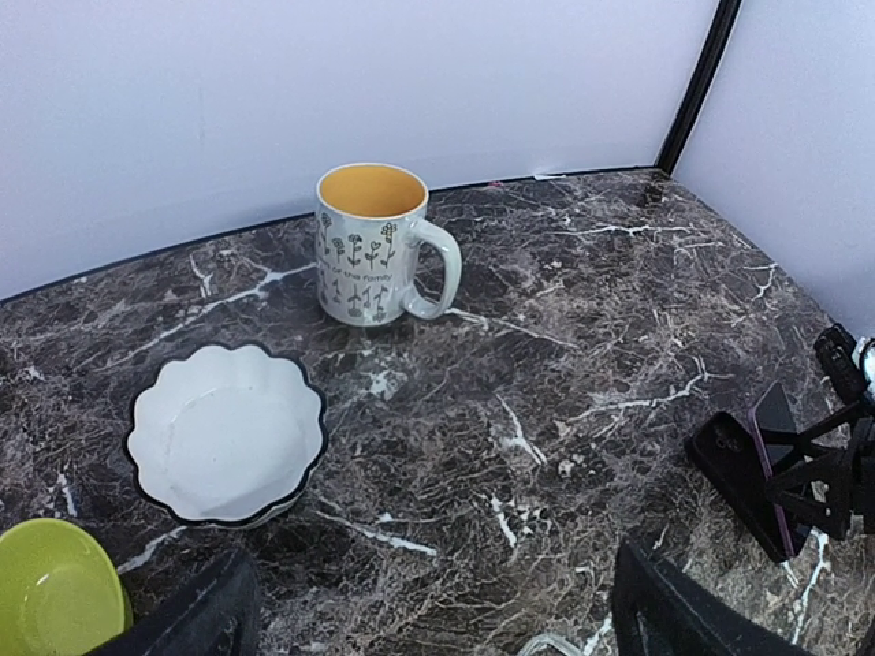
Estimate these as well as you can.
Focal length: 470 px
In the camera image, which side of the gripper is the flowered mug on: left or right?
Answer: left
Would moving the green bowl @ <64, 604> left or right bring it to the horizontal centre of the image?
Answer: right
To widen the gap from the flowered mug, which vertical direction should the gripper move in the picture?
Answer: down
